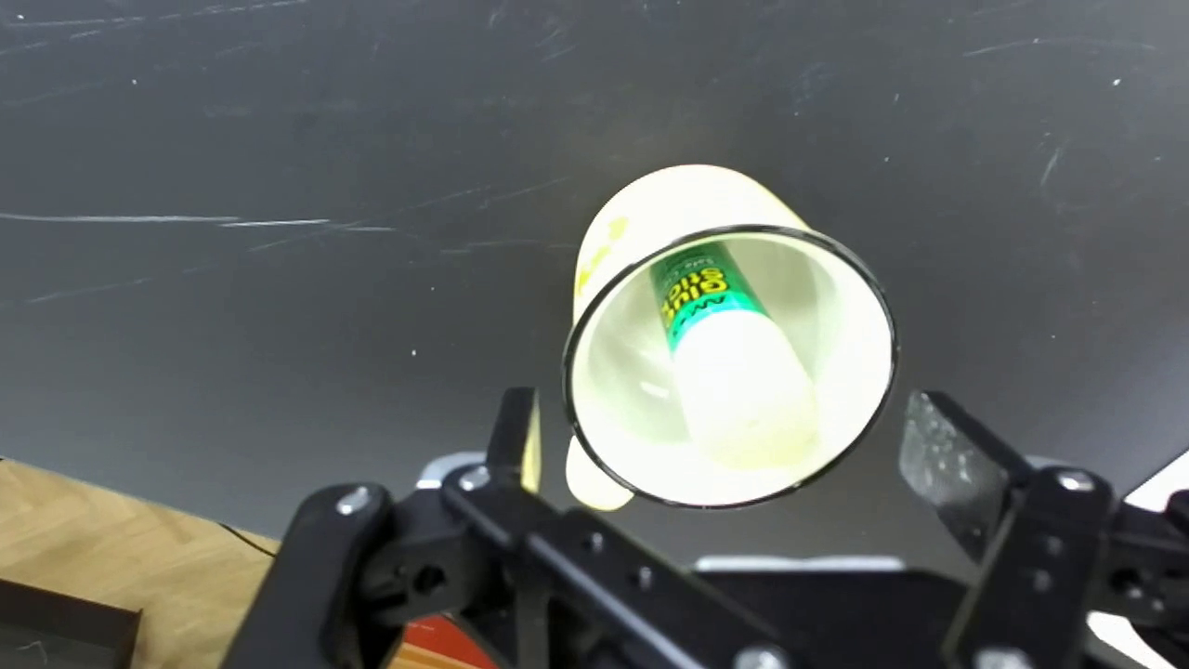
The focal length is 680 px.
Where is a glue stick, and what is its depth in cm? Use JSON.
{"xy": [740, 377], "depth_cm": 16.9}
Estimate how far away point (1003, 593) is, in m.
0.081
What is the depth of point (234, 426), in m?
0.300
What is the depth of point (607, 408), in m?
0.201
